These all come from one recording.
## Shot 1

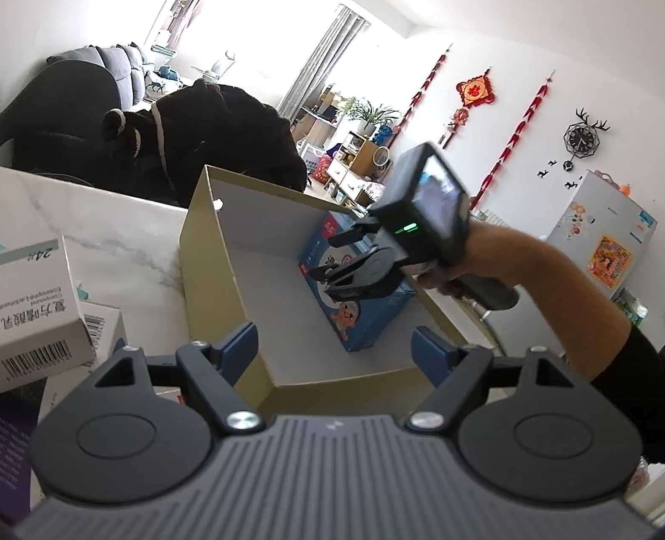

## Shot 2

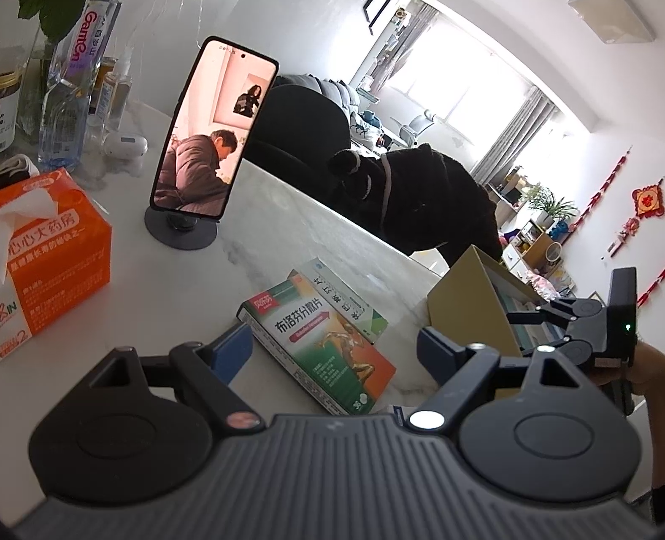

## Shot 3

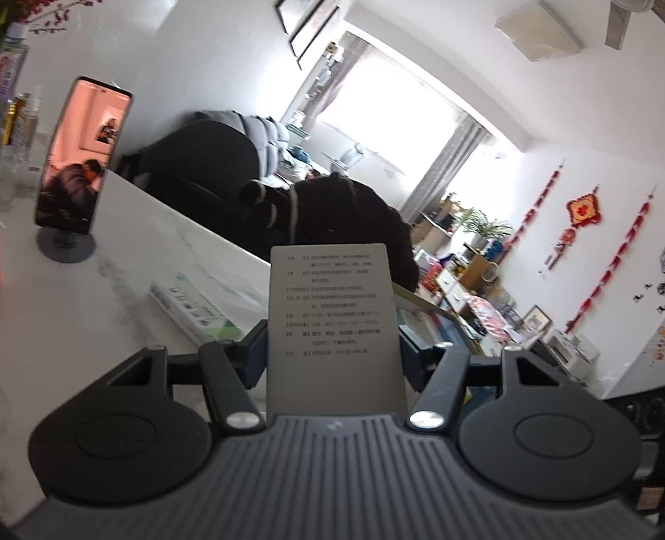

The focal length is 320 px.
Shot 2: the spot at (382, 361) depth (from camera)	0.304 m
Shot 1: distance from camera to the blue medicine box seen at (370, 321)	0.376 m
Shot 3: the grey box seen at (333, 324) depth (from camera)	0.127 m
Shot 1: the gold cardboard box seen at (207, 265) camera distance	0.258 m
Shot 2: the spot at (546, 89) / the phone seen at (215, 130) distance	4.306 m
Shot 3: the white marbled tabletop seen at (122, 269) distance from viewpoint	0.328 m
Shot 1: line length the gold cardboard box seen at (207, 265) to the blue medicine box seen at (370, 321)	0.206 m
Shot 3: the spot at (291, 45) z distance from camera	1.851 m
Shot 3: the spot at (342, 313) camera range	0.129 m
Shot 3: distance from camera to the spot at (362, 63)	3.986 m
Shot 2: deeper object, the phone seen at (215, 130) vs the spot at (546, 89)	The spot at (546, 89)
